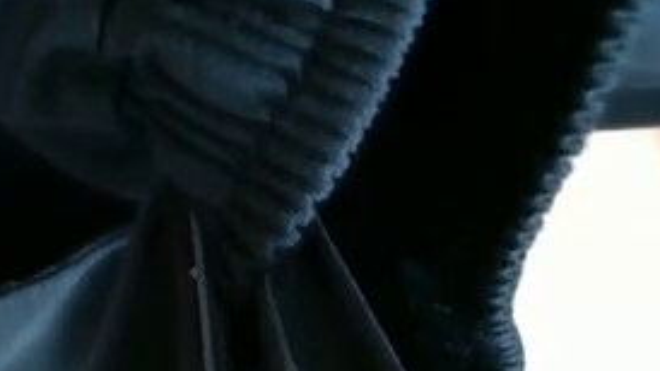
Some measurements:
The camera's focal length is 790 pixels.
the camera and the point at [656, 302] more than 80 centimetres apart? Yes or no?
Yes
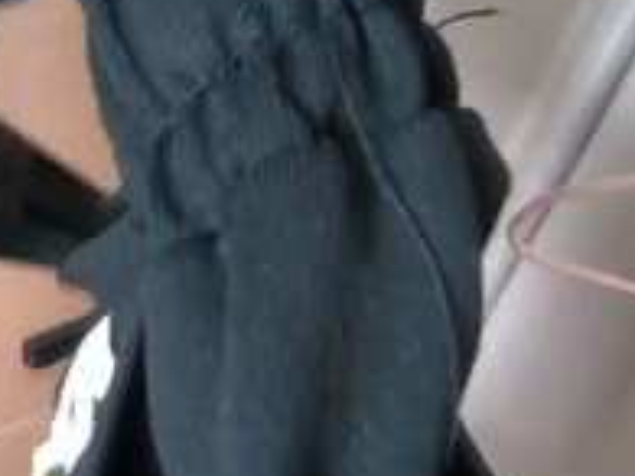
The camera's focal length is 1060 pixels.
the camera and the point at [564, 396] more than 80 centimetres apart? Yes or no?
Yes
